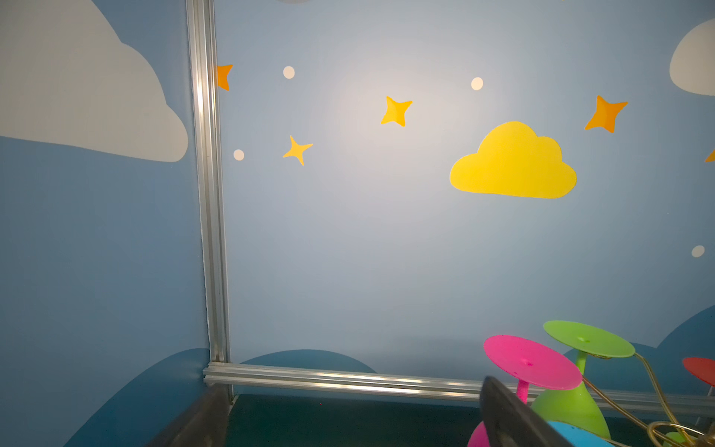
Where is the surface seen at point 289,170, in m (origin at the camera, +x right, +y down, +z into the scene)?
(-0.125, -0.144, 0.501)

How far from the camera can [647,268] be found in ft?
1.76

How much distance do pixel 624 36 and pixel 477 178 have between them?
31.8 cm

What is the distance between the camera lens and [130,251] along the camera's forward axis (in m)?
0.35

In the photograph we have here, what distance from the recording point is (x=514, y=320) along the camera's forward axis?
56.8 cm

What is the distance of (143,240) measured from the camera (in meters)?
0.38

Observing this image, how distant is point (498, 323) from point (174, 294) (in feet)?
2.18

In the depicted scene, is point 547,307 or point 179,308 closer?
point 179,308

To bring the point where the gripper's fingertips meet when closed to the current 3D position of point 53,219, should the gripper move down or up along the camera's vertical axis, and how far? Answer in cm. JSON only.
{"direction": "up", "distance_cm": 8.1}

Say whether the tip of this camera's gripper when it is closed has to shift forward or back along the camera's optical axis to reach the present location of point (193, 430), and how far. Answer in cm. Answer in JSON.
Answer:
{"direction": "back", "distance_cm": 2.2}

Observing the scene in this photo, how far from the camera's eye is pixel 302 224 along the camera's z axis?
52.4 centimetres

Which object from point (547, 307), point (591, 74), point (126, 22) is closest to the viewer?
point (126, 22)

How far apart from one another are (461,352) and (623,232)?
408 millimetres

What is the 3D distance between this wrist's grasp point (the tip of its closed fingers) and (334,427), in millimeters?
535

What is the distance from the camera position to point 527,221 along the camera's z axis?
518mm

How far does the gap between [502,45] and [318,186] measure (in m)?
0.41

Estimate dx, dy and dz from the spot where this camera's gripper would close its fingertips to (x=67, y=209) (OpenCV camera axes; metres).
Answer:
(-0.310, -0.092, 0.181)

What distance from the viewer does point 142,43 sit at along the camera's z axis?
349 mm

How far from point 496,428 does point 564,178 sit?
0.59 metres

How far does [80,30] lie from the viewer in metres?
0.28

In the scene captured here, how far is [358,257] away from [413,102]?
0.30 metres

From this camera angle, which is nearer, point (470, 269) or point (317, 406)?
point (470, 269)

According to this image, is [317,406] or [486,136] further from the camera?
[317,406]

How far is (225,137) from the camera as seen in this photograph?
1.611 ft

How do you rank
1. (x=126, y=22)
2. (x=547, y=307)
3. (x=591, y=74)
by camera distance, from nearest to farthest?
(x=126, y=22)
(x=591, y=74)
(x=547, y=307)

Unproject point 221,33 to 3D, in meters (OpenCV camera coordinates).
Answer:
(-0.236, -0.362, 0.453)

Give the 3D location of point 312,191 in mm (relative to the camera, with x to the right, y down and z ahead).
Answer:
(-80, -107, 509)
